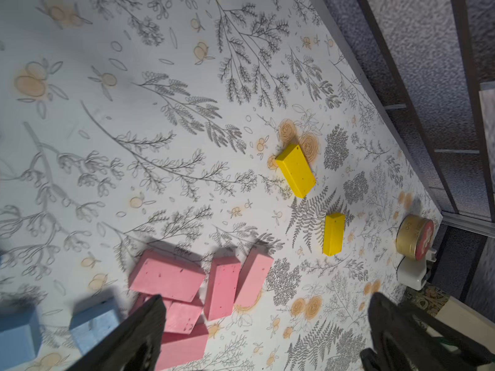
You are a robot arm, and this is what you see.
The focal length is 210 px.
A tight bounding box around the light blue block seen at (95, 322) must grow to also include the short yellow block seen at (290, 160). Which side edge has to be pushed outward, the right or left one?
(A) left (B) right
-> (B)
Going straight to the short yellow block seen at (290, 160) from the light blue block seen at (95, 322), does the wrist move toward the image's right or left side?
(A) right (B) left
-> (A)
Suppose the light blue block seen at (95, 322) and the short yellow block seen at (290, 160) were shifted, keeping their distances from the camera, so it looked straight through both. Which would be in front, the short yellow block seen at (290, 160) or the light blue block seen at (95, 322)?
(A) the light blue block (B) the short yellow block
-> (A)
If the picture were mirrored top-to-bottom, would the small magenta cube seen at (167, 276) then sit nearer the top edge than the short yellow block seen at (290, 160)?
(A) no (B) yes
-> (B)
